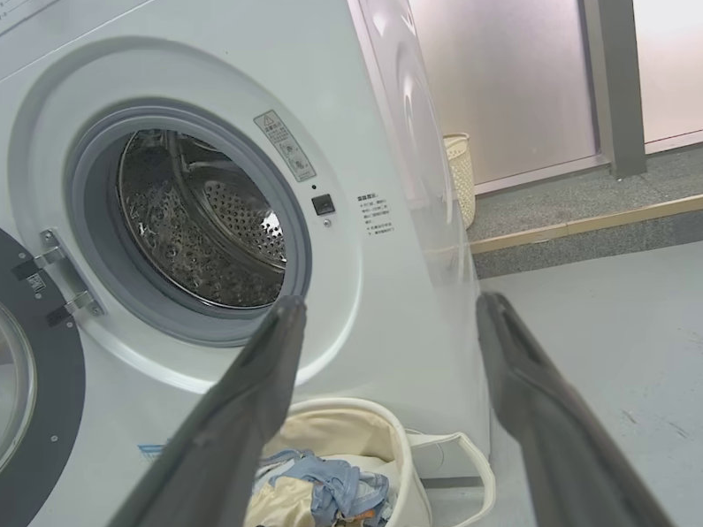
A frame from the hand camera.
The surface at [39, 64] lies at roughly 50.7 centimeters from the camera.
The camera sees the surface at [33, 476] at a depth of 56.5 centimeters.
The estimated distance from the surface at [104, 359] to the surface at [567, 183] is 126.2 centimeters.
